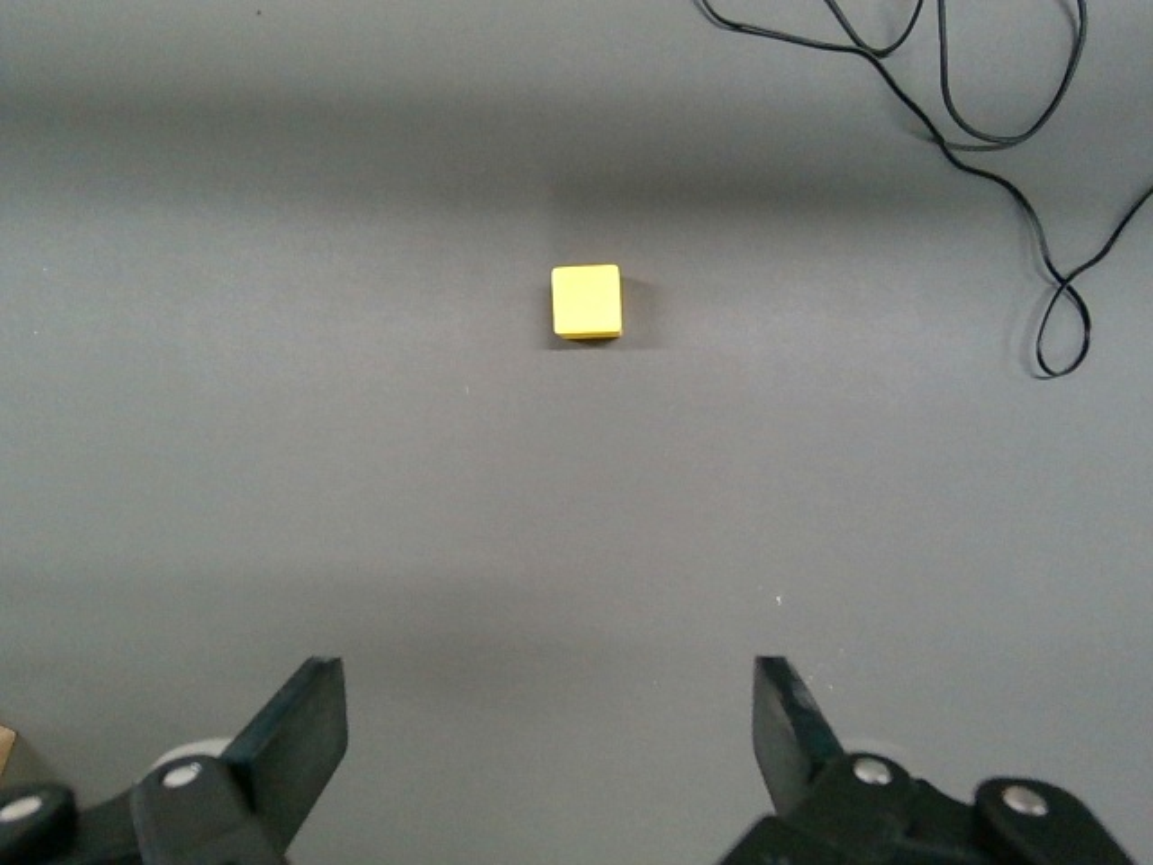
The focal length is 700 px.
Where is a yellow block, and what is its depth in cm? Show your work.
Location: (586, 289)
Endpoints: (585, 265), (588, 337)
Apparent size = sqrt((588 - 585)^2 + (337 - 265)^2) = 72 px
Real size ≈ 5.4 cm
Distance from the camera = focal length * real size / apparent size = 700 * 5.4 / 72 = 52.5 cm
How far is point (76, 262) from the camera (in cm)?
59.7
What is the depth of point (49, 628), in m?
0.61
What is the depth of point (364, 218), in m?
0.58
